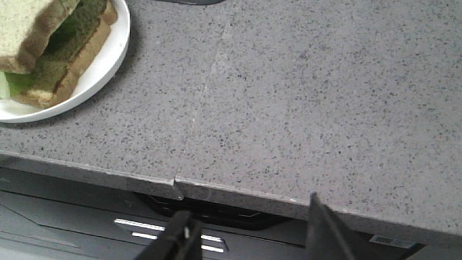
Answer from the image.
To point right at the sandwich at (57, 20), I need to shift 16.0 cm to the left and 4.6 cm up.
The axial distance from the jaws to the sandwich at (57, 20) is 23.1 cm.
